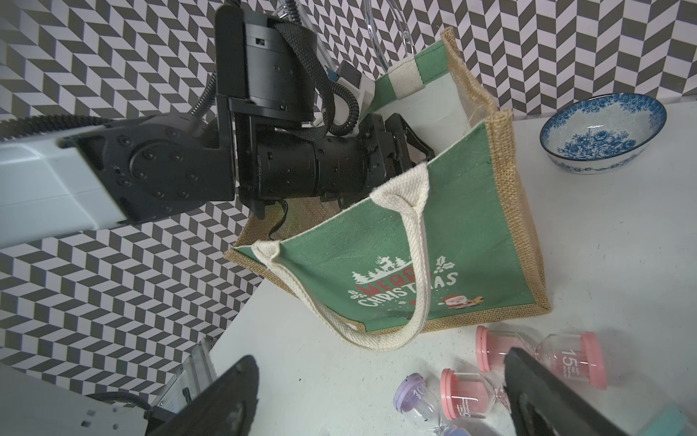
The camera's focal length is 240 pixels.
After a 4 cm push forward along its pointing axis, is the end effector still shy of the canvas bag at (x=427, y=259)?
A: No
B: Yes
B
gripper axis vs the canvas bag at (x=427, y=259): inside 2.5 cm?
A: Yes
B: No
B
